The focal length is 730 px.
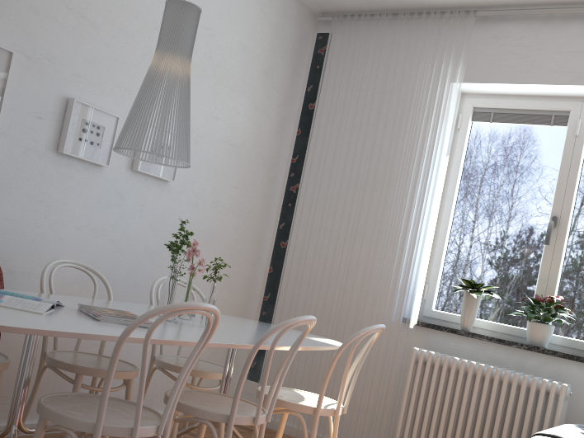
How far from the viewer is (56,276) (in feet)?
11.9

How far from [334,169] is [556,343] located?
1.77 m

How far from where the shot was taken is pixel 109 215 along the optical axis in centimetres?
388

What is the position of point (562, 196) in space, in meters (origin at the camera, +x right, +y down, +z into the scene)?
(1.61, -0.13, 4.44)

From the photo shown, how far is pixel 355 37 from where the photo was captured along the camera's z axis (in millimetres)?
5038

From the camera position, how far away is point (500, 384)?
4.05m

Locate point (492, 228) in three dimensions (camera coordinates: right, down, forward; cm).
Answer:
(126, 6, 466)

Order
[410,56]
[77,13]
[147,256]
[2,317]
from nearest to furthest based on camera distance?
1. [2,317]
2. [77,13]
3. [147,256]
4. [410,56]

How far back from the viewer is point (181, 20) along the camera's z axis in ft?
8.84

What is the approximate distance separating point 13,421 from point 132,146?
1094 mm

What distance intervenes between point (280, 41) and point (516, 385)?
2.67m

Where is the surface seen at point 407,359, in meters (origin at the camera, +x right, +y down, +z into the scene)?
(0.70, 0.85, 4.45)

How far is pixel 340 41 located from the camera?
510 centimetres

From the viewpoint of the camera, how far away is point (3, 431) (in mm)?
2364

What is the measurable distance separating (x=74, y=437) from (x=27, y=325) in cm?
37

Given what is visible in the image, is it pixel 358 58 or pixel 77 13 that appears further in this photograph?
pixel 358 58

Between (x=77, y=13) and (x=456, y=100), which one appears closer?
(x=77, y=13)

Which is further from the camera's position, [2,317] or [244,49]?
[244,49]

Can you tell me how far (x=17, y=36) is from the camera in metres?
3.29

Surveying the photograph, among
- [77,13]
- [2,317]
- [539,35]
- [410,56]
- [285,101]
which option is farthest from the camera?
[285,101]

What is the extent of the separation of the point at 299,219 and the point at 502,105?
1508 mm

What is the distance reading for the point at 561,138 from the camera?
4542 mm

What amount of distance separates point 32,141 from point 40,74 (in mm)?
314
